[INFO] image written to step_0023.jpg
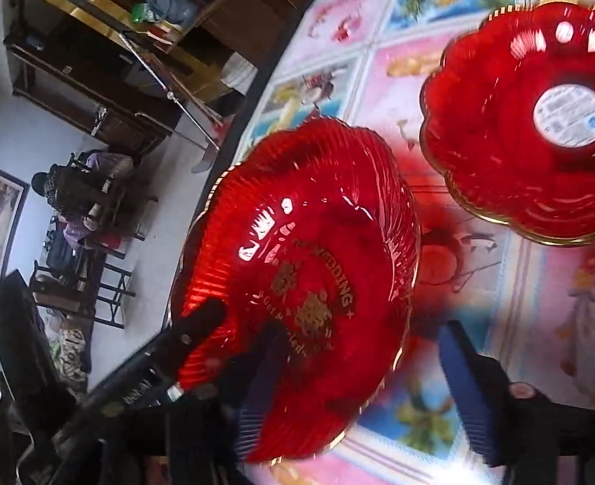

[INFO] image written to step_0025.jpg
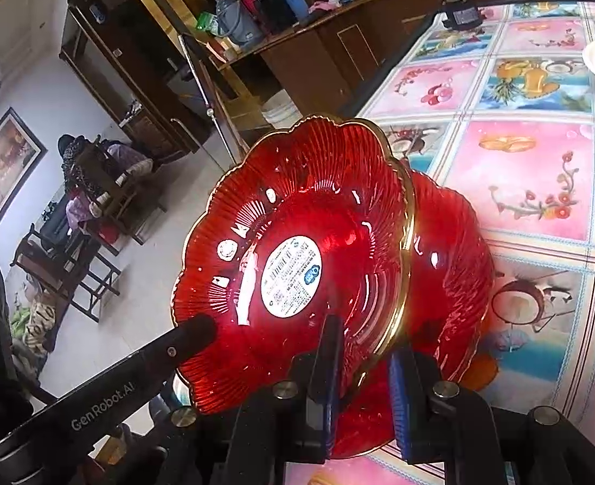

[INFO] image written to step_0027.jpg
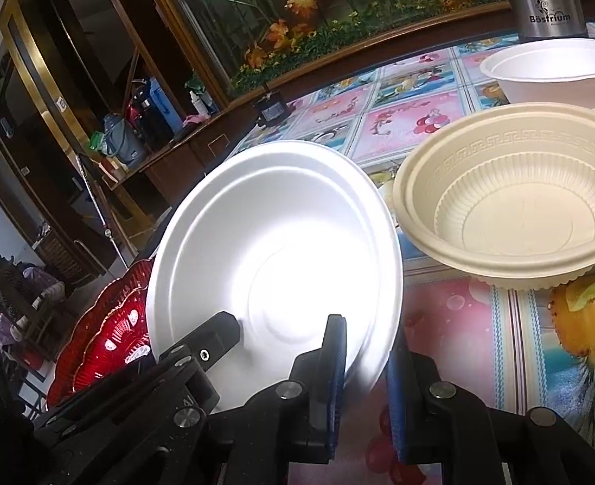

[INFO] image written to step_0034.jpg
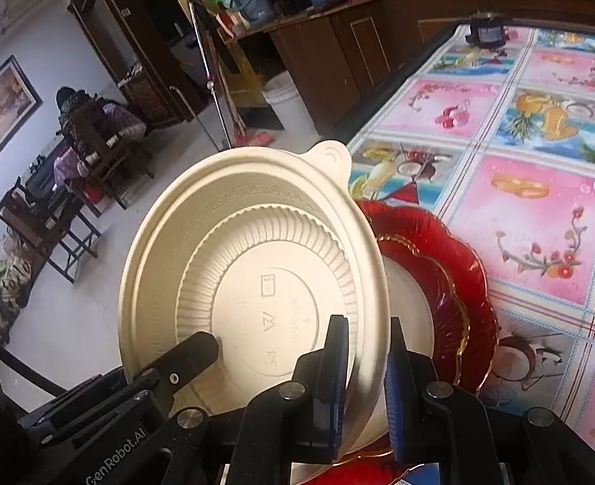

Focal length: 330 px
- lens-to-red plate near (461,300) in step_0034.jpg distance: 17.7 centimetres.
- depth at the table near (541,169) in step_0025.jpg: 20.3 centimetres.
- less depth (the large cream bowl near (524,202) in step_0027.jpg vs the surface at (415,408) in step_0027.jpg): The surface at (415,408) in step_0027.jpg.
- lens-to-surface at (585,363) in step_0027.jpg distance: 9.3 centimetres.
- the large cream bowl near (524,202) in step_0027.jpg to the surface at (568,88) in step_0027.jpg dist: 9.6 centimetres.
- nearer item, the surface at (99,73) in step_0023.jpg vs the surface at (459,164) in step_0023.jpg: The surface at (459,164) in step_0023.jpg.
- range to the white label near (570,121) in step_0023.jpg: 12.3 centimetres.
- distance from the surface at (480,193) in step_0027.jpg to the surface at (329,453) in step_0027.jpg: 19.4 centimetres.
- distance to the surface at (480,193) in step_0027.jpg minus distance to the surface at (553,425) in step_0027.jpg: 14.6 centimetres.
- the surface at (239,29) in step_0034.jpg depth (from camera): 162.2 centimetres.
